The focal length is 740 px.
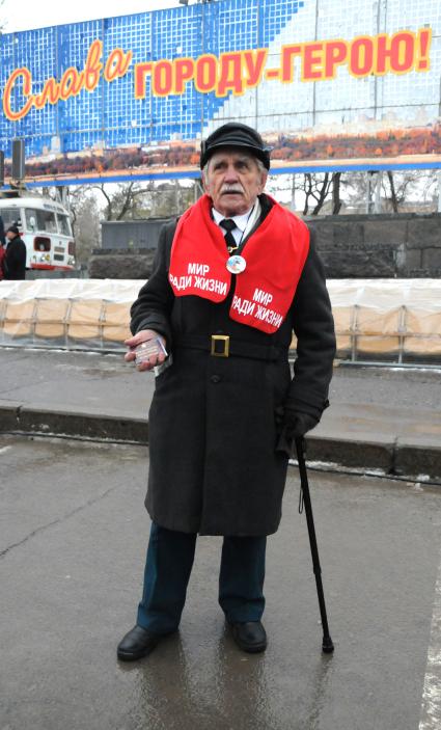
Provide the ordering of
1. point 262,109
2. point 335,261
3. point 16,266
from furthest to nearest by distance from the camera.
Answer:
1. point 262,109
2. point 16,266
3. point 335,261

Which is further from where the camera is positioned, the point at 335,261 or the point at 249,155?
the point at 335,261

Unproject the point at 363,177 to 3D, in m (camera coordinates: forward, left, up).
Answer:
(37.31, -7.22, 9.47)

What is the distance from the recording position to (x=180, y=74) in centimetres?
2016

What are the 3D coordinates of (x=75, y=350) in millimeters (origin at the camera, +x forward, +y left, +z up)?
(10383, 2038, 204)

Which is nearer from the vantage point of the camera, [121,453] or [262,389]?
[262,389]

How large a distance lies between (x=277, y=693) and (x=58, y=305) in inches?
335

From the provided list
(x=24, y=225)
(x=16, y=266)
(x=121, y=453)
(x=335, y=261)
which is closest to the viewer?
(x=121, y=453)

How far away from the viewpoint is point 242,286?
2633mm

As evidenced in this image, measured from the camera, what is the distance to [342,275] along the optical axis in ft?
42.2

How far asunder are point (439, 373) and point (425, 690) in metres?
6.17

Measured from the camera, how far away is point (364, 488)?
4.98m

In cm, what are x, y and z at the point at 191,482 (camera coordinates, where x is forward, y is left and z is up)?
(274, 11, -43)

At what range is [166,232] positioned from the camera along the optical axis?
2.87 meters

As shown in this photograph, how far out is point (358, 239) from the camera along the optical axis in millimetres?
14438

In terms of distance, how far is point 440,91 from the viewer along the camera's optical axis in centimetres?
1728

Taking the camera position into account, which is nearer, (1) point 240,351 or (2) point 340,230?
(1) point 240,351

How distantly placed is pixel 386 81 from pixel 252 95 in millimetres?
3487

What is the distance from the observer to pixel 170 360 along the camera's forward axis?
109 inches

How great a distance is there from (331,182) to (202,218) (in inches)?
1458

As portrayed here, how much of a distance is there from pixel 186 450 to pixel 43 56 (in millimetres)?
22983

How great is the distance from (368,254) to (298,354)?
1037 centimetres

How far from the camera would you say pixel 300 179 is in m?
42.8
